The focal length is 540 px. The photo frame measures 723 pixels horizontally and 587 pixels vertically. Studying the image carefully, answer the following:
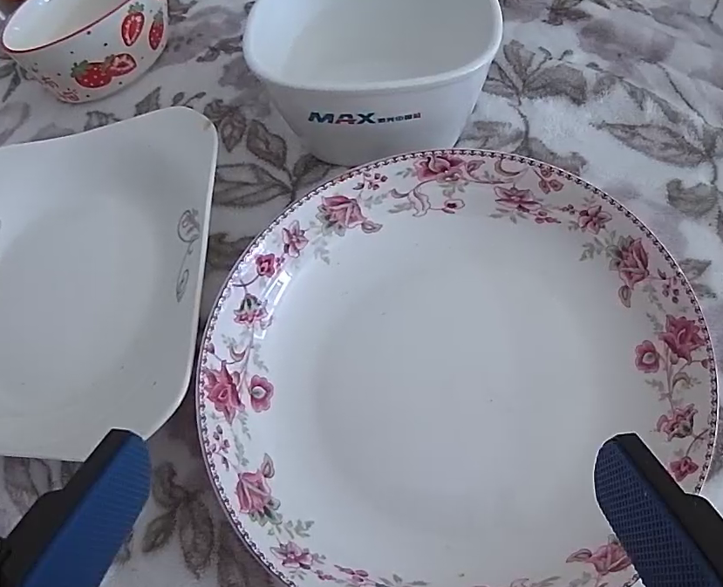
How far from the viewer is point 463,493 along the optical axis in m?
0.17

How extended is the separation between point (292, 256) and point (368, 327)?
4.0cm

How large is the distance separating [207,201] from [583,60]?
21.6 centimetres

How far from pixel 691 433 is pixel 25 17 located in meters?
0.42

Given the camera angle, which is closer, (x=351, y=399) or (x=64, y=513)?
(x=64, y=513)

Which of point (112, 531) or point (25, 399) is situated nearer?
point (112, 531)

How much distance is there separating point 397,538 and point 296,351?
0.254 ft

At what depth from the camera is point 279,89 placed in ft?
0.63

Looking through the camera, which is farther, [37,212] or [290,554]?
[37,212]

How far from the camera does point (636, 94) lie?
248 mm

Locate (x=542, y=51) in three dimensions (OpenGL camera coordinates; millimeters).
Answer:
(102, 136, -268)

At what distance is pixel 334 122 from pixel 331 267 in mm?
58

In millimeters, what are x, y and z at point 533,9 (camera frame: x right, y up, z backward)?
(107, 176, -287)

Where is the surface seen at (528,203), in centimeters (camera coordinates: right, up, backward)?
(6.7, 3.6, -20.7)

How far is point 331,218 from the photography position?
0.685 ft

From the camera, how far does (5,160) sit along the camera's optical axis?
0.24m

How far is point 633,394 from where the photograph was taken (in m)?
0.17

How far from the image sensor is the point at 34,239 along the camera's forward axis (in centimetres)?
24.0

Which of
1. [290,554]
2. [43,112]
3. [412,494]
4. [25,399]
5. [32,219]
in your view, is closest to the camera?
[290,554]

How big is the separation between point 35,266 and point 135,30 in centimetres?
14.3

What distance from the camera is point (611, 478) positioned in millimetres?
96

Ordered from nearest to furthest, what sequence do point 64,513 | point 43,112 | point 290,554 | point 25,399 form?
point 64,513 → point 290,554 → point 25,399 → point 43,112

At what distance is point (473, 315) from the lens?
0.20 m
